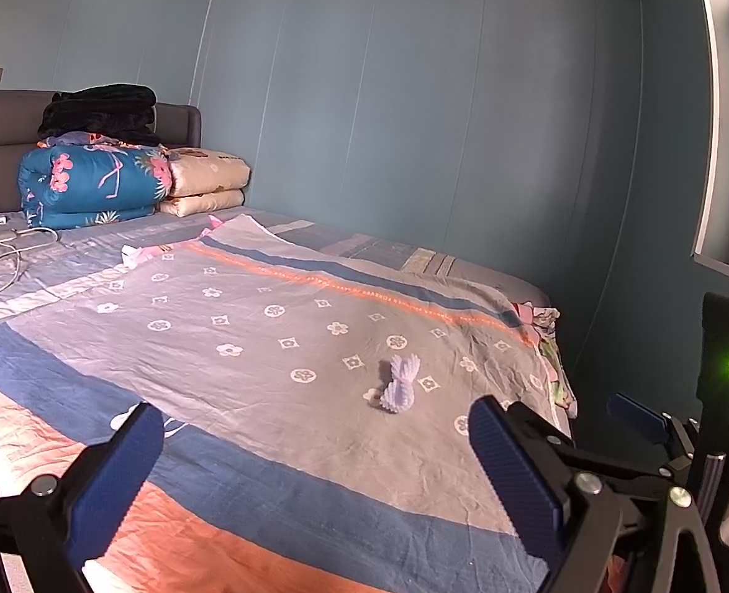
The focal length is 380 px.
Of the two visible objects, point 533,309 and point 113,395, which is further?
point 533,309

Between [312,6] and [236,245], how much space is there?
168.8 centimetres

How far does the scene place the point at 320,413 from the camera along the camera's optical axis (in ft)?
1.839

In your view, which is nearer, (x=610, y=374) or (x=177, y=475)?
(x=177, y=475)

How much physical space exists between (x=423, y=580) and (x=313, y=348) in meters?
0.501

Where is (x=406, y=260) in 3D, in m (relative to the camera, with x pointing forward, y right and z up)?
(1.628, 0.181, 0.154)

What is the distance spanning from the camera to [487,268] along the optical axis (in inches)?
70.91

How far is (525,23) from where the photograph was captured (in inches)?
56.83

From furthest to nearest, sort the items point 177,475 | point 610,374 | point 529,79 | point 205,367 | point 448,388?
point 529,79 → point 610,374 → point 448,388 → point 205,367 → point 177,475

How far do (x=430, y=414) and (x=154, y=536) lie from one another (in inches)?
17.95

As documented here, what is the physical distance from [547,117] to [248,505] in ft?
6.251

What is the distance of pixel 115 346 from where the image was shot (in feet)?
1.858

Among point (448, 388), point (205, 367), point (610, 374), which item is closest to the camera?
point (205, 367)

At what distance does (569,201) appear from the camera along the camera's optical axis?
1608 mm

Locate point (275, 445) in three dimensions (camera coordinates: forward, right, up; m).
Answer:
(0.468, -0.114, -0.197)

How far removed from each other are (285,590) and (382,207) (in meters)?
1.857

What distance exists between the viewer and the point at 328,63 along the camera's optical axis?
6.109ft

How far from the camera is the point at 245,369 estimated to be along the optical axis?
626mm

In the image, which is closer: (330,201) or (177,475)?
(177,475)

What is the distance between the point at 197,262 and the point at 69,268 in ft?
1.291

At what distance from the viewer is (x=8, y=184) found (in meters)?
1.112

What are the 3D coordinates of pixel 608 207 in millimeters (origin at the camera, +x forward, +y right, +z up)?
(1537, 1195, 420)

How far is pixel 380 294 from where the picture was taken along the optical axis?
102.9cm
